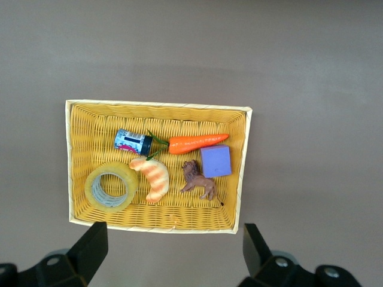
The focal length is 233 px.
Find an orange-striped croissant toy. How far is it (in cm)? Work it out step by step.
Location: (154, 177)
Opposite edges: (142, 156), (162, 196)
Apparent size = sqrt((162 - 142)^2 + (196 - 156)^2) = 45 px
Physical size: about 10.5 cm
Depth = focal length * physical size / apparent size = 233 * 10.5 / 45 = 54.4 cm
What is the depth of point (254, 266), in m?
0.120
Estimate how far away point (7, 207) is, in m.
0.574
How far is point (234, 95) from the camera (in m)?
0.542
